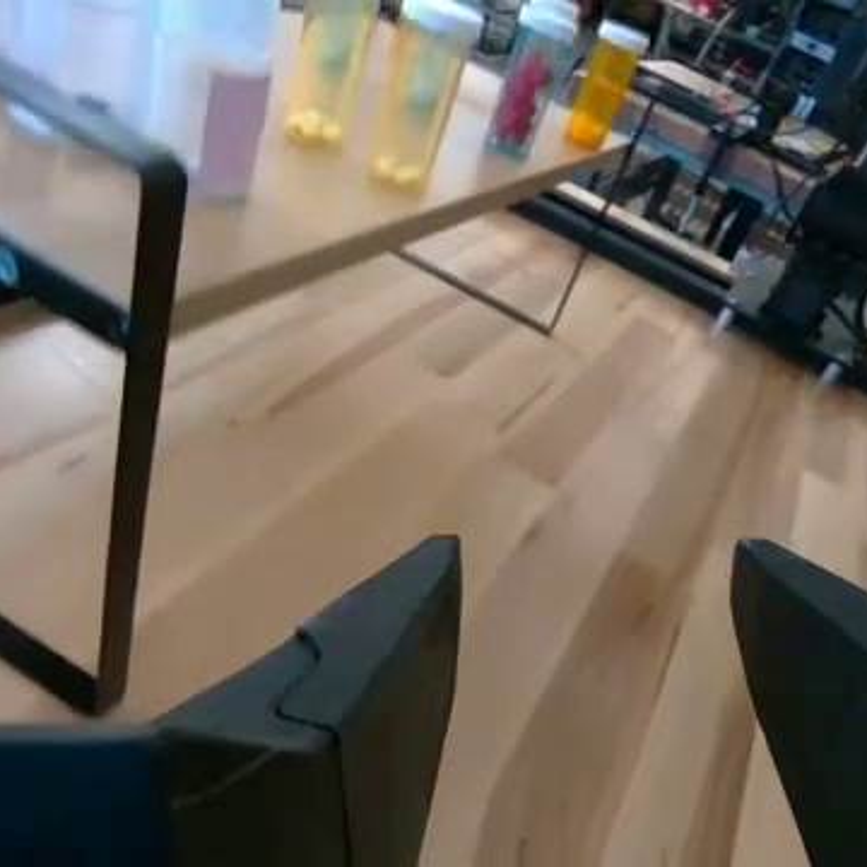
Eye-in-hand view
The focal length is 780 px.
What's the distance from the claw tips to the yellow bottle at (x=311, y=131)? approximately 0.236 m
